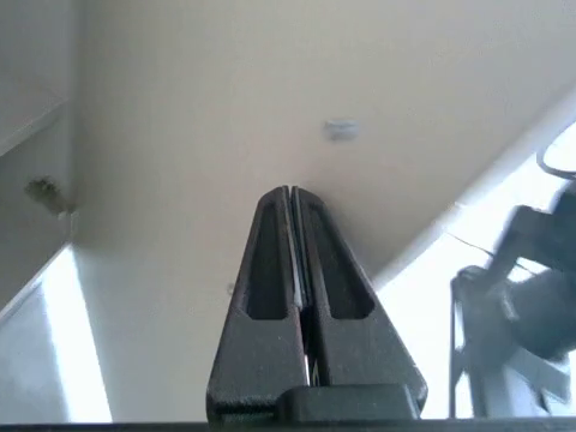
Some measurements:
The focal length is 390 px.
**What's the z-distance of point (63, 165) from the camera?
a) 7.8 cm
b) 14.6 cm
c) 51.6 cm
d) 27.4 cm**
c) 51.6 cm

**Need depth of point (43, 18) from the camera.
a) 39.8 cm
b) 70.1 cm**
a) 39.8 cm

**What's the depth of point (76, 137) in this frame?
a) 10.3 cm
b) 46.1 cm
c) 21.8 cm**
b) 46.1 cm

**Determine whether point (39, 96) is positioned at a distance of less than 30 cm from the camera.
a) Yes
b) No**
b) No

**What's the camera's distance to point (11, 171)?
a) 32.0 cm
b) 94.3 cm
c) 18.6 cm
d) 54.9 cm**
d) 54.9 cm

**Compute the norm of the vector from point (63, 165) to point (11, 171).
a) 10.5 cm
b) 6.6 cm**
a) 10.5 cm

